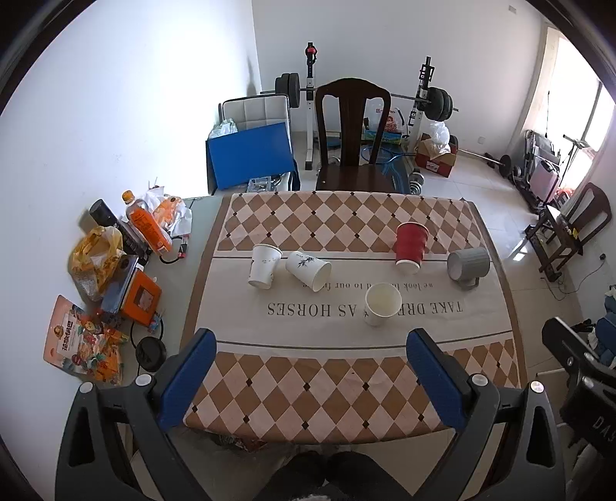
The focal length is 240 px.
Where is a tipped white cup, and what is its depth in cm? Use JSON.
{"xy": [308, 269], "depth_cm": 50.9}
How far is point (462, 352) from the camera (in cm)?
44.7
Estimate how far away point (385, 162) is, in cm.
172.3
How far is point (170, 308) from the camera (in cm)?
53.2
